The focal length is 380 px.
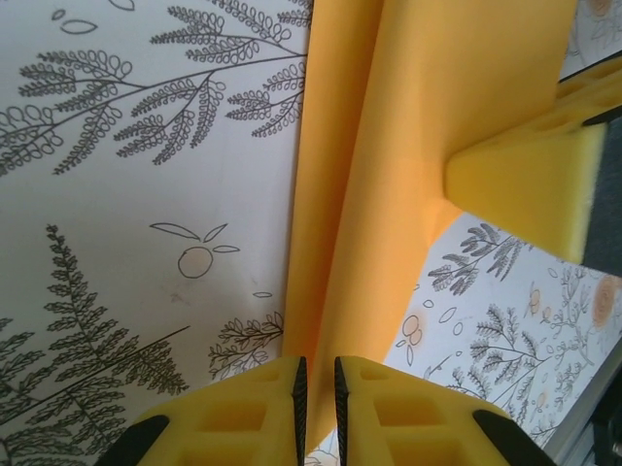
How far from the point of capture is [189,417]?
0.063 meters

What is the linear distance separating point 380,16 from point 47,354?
0.389ft

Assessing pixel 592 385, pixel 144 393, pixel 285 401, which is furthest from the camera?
pixel 592 385

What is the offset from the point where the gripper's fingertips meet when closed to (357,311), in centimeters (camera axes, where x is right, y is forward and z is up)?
(1.0, 1.5, 1.2)

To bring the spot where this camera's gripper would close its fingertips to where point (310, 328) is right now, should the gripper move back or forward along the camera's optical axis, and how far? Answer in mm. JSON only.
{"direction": "forward", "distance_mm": 19}

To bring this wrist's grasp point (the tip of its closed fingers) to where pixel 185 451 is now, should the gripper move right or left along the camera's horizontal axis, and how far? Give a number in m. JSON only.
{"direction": "left", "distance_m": 0.021}

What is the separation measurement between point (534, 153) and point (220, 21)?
0.270ft

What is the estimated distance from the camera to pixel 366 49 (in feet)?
0.356

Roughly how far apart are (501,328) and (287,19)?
16.6 cm

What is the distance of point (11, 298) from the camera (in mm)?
73

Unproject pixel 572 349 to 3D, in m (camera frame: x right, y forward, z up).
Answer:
(0.167, 0.242, -0.075)

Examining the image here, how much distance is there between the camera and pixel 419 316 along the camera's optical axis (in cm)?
14.6

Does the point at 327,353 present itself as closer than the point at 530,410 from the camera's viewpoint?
Yes

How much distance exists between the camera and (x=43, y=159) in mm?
73

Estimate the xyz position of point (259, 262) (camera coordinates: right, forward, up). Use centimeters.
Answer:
(-1.5, 10.3, -0.8)

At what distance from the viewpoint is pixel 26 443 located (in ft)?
0.253

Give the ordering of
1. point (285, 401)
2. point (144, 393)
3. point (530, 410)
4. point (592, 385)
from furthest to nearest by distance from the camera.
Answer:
point (592, 385) → point (530, 410) → point (144, 393) → point (285, 401)

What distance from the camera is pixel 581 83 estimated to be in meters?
0.114

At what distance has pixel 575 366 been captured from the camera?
249mm

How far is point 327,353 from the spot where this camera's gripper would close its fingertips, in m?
0.015

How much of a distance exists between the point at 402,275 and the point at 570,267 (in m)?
0.161

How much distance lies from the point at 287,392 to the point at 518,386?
7.21 inches

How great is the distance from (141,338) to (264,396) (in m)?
0.036

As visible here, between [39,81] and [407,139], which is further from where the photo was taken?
[407,139]

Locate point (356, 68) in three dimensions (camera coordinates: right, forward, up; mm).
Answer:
(12, 108, 48)

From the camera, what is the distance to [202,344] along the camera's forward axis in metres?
0.097
